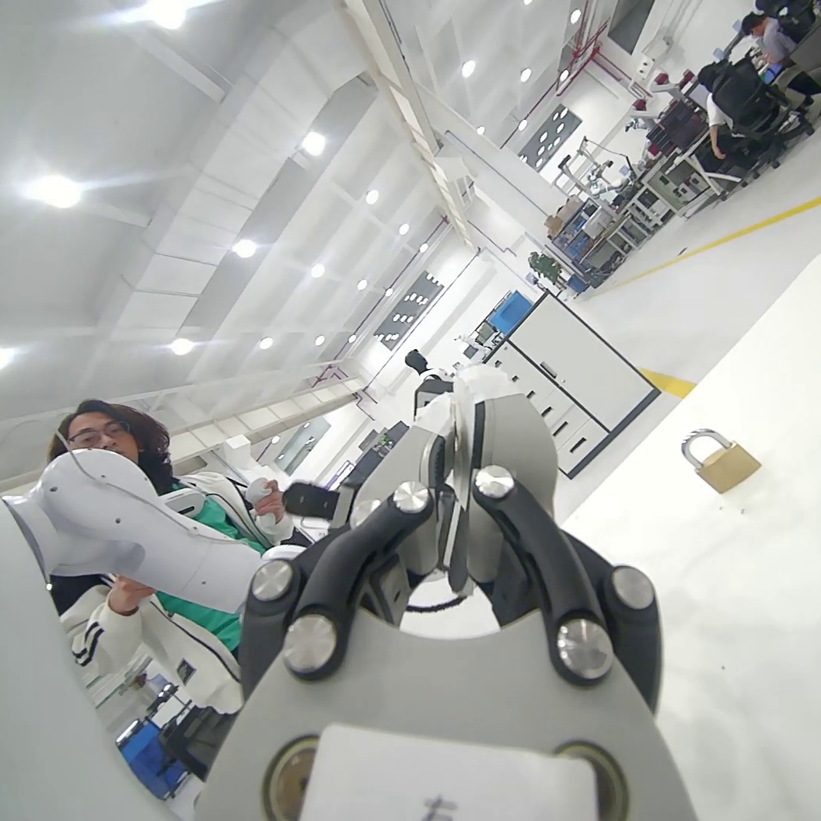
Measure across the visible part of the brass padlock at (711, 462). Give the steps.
Actual size ≈ 4.1 cm
Opposite edges: (700, 476), (731, 442)
Size in pixels = √((731 − 700)² + (476 − 442)²) = 46 px
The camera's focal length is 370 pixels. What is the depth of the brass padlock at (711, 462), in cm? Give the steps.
Distance = focal length × actual size ÷ size in pixels = 370 × 4.1 ÷ 46 = 33.0 cm
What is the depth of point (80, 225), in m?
2.500
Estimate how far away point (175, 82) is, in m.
2.315
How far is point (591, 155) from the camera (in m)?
5.960
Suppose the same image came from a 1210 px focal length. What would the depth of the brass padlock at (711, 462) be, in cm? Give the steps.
Distance = focal length × actual size ÷ size in pixels = 1210 × 4.1 ÷ 46 = 107.8 cm
